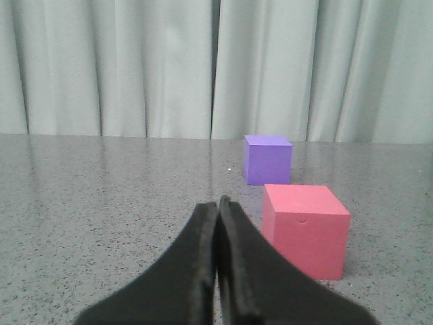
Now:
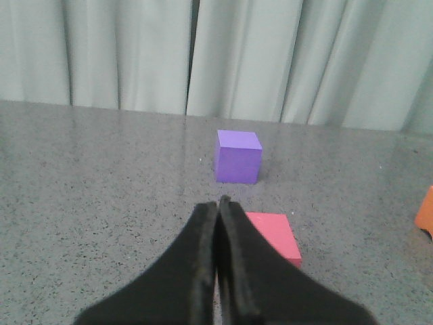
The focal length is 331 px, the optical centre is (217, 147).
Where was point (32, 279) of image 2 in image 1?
[63, 260]
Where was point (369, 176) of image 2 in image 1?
[409, 177]
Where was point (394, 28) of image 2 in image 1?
[410, 40]
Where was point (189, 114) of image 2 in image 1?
[214, 138]
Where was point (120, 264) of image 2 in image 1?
[153, 247]
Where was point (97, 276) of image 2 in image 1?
[131, 257]
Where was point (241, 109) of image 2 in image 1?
[266, 130]
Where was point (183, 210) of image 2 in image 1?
hidden
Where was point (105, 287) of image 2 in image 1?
[140, 265]
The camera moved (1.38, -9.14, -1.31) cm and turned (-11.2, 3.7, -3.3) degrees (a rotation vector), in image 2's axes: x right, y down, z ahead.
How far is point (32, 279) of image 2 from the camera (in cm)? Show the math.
Match in image 1: (63, 260)
Lens distortion: small
With the camera's turn undone = (63, 260) rotated by (11.2, -3.7, 3.3) degrees = (39, 185)
Disparity in y = 185 - 279 = -94 px
Pixels from centre = 185 - 147 = 38 px
Depth = (focal length * move down - pixels from centre * move ahead) / disparity = (331 * (-9.14) - 38 * (-1.31)) / (-94) = (-3025.34 - (-49.78)) / (-94) = -2975.56 / (-94) = 31.7 cm
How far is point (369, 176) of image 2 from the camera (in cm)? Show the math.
Match in image 1: (409, 177)
Lens distortion: small
With the camera's turn undone = (409, 177) rotated by (11.2, -3.7, 3.3) degrees = (381, 122)
Disparity in y = 122 - 176 = -54 px
Pixels from centre = 122 - 147 = -25 px
Depth = (focal length * move down - pixels from centre * move ahead) / disparity = (331 * (-9.14) - (-25) * (-1.31)) / (-54) = (-3025.34 - 32.75) / (-54) = -3058.09 / (-54) = 56.6 cm
